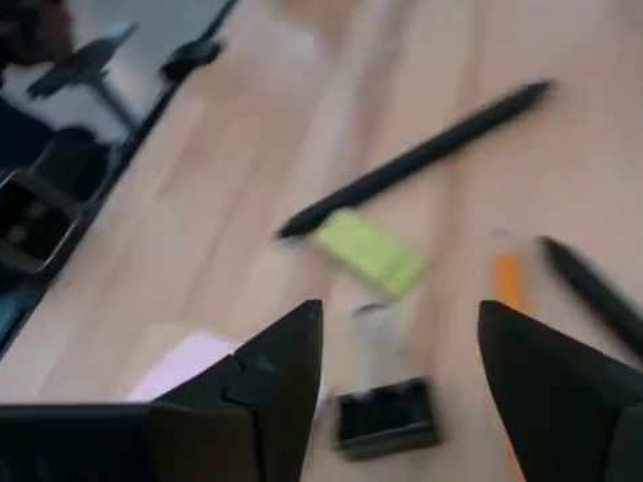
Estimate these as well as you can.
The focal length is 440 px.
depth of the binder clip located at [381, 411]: 13.7 centimetres
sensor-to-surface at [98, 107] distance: 38.4 centimetres
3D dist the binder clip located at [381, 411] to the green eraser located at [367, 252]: 6.6 centimetres
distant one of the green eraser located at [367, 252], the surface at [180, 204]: the surface at [180, 204]
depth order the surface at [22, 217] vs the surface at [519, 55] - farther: the surface at [22, 217]
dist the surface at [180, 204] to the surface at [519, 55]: 20.6 centimetres
